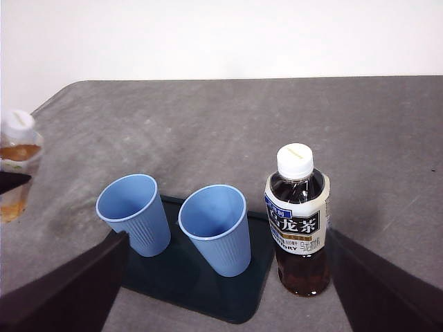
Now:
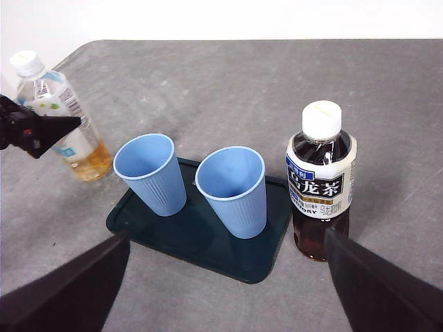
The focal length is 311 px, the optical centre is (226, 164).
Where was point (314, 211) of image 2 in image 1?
[295, 248]
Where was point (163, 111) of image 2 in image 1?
[146, 149]
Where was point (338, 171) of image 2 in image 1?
[313, 209]
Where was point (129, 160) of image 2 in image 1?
[112, 201]
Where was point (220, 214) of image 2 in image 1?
[204, 253]
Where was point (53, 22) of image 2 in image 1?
[38, 64]
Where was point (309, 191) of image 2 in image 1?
[288, 228]
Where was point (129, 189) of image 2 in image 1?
[111, 230]
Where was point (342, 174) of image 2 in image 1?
[318, 212]
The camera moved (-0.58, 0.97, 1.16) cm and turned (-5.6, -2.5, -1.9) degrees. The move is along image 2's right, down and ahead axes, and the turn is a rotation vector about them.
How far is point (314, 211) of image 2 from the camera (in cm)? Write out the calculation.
Same point in image 1: (295, 248)
Lens distortion: small
With the camera's turn undone = (295, 248) rotated by (5.6, 2.5, 1.9) degrees = (305, 219)
Shift in x = 305 - 314 = -9 px, too small to triangulate
Depth by eye ≈ 30.2 cm
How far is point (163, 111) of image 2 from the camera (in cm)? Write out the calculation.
Same point in image 1: (146, 149)
Lens distortion: small
With the camera's turn undone = (146, 149) rotated by (5.6, 2.5, 1.9) degrees = (161, 116)
Shift in y = 116 - 111 = 5 px, too small to triangulate
Depth by eye ≈ 65.1 cm
